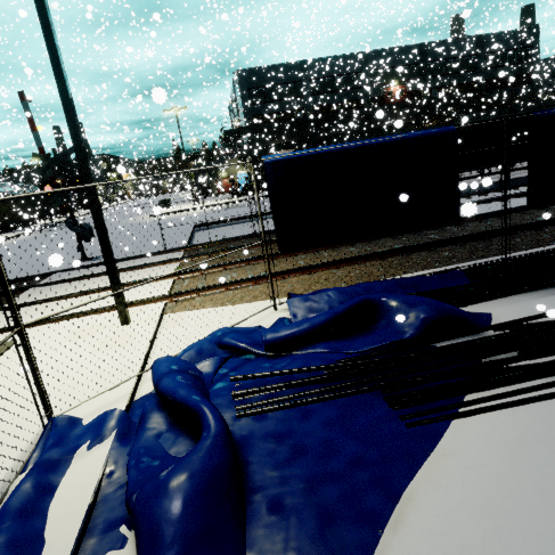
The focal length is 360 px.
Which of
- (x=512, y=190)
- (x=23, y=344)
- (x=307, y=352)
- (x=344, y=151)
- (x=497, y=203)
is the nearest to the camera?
(x=23, y=344)

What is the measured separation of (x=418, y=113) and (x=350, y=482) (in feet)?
180

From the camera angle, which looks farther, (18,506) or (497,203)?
(497,203)

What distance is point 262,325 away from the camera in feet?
23.9

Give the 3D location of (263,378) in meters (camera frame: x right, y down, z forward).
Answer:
(-0.21, 1.39, 5.15)

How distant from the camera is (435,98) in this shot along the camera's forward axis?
45.8m

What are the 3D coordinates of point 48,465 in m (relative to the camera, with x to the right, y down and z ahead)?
(-2.51, 2.04, 3.96)

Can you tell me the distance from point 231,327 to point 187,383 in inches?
85.0

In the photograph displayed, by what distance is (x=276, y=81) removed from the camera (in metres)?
44.8

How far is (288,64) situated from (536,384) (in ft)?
161

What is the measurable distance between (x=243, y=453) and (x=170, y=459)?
2.62ft

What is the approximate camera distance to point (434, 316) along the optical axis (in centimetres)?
568

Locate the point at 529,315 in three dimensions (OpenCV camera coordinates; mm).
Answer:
(4064, 589, 6232)

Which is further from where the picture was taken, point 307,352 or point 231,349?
point 231,349

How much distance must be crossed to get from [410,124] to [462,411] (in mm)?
51243

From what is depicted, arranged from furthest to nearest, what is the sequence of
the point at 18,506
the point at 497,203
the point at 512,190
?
the point at 512,190 > the point at 497,203 > the point at 18,506

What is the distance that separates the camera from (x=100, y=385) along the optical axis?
534 centimetres

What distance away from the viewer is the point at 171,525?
9.60 ft

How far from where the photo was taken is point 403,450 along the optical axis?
386 centimetres

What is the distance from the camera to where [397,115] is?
48.7 meters

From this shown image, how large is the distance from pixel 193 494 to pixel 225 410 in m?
1.55

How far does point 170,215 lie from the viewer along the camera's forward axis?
34440mm
